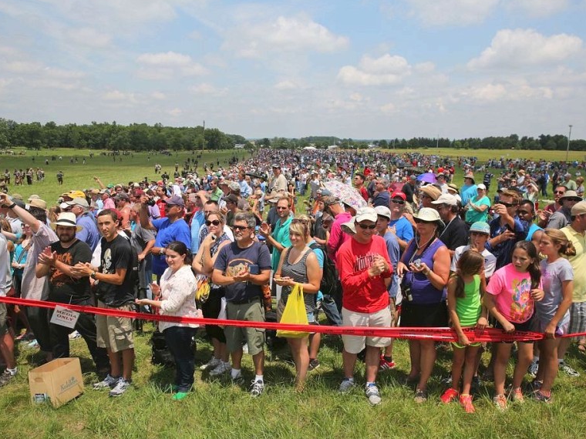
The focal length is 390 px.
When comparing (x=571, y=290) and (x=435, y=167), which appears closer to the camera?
(x=571, y=290)

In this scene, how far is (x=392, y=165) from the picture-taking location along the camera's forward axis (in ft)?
184

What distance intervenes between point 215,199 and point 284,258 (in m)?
5.47

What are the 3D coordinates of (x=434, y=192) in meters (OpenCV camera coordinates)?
(1.97, -0.37, 5.46)

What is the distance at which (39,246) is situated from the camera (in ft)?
15.9

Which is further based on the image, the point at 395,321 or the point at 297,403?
the point at 395,321

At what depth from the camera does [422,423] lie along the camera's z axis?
3.69m

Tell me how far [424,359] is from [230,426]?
6.95 feet

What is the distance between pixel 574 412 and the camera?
12.8ft

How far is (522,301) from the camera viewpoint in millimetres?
3939

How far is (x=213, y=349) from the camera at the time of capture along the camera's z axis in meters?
5.44

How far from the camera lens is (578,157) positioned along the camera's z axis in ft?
254

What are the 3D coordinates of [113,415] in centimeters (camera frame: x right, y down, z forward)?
(-182, 199, 395)

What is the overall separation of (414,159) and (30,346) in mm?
62327

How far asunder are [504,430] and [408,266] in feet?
5.76

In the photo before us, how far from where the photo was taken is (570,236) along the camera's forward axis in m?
4.59

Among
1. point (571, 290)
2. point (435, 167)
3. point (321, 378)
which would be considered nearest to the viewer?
point (571, 290)

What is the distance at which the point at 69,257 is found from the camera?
4.48 meters

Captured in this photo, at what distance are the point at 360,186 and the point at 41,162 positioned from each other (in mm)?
75549

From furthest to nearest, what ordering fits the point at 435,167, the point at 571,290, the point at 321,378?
the point at 435,167
the point at 321,378
the point at 571,290

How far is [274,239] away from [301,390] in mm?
1987

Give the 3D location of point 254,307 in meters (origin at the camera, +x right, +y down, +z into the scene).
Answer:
(-0.43, 0.98, 4.34)
